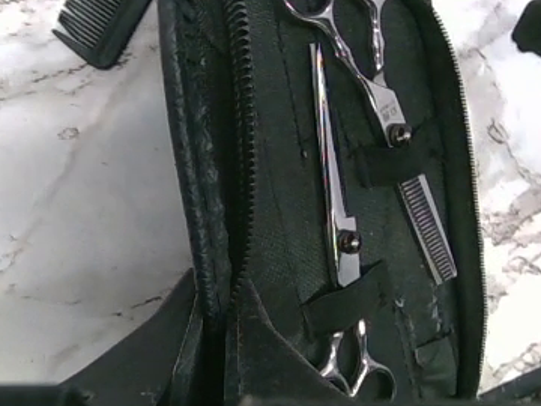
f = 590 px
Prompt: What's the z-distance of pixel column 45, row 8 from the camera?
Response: 17.2 centimeters

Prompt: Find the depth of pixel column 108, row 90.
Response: 18.4 centimeters

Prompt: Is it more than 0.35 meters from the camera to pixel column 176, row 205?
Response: No

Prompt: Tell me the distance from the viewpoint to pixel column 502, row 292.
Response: 28.4 centimeters

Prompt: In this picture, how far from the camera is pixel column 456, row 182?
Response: 25.0 centimeters

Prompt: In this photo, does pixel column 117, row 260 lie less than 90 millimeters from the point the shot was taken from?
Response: No

